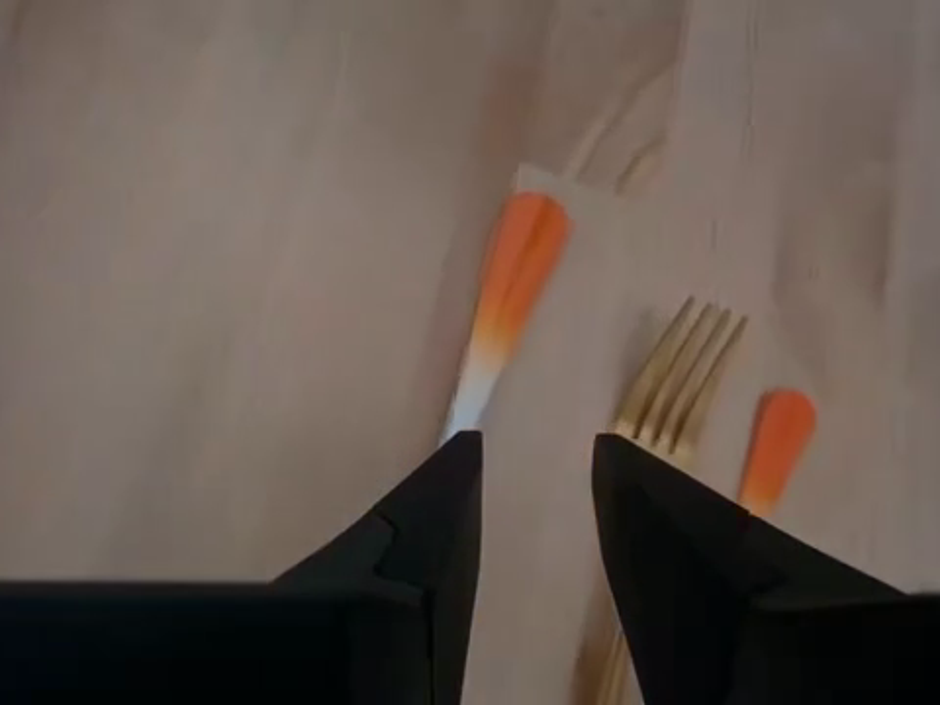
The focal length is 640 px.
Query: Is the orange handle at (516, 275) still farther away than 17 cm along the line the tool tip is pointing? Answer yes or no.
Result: No.
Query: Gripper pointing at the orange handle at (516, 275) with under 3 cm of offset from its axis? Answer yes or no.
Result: Yes.
